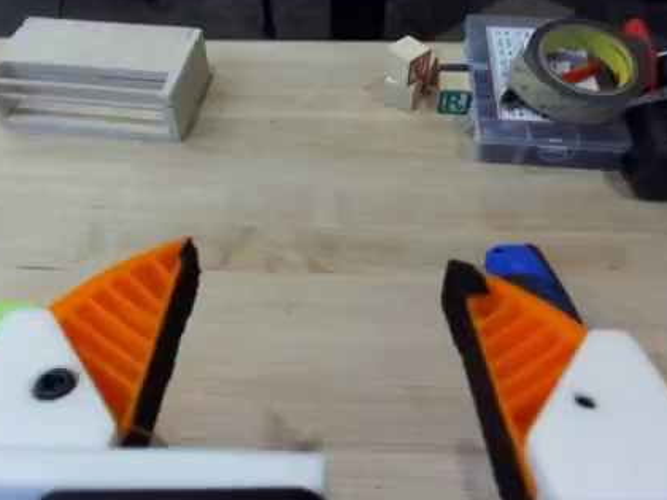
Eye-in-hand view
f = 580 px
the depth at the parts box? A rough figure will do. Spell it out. five hundred two millimetres
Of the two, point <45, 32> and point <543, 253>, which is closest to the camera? point <543, 253>
